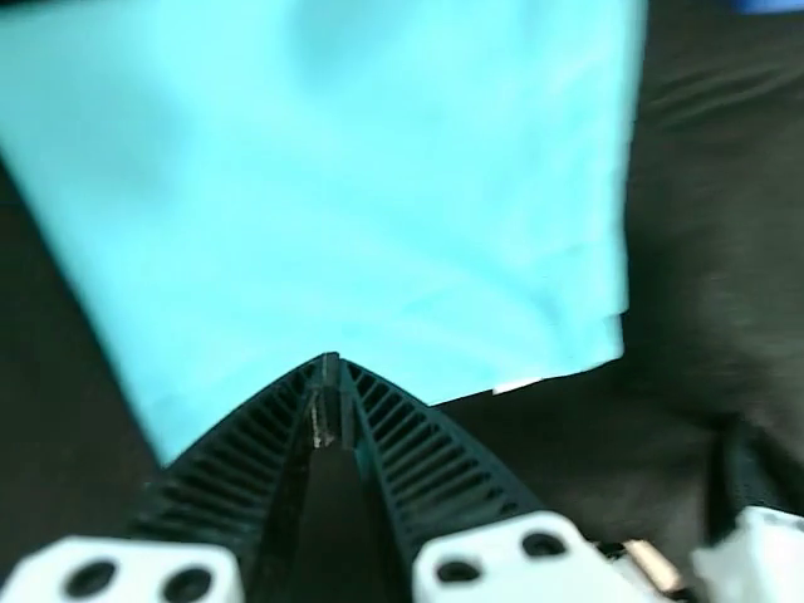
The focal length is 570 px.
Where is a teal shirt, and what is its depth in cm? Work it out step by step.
Location: (377, 190)
Endpoints: (44, 231), (621, 231)
Span in pixels = 621 − 44 = 577 px
True span ≈ 19.7 cm
Distance from the camera = focal length × true span ÷ span in pixels = 570 × 19.7 ÷ 577 = 19.5 cm
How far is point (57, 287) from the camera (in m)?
0.201
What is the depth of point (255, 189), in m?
0.190
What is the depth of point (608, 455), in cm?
22.9
